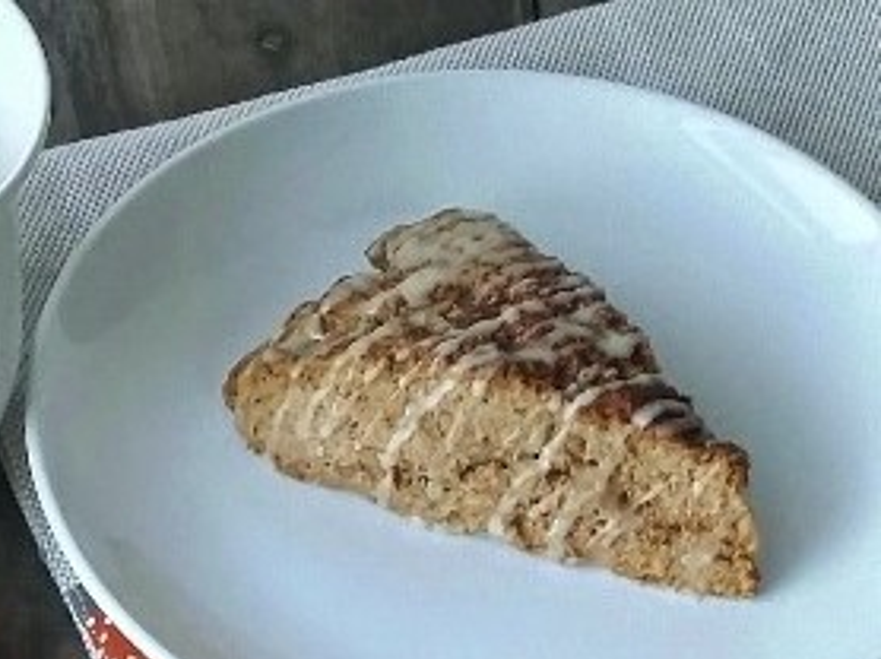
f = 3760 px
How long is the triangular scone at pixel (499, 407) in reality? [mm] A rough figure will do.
roughly 108 mm
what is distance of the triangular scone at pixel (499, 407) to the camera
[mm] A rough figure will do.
roughly 793 mm
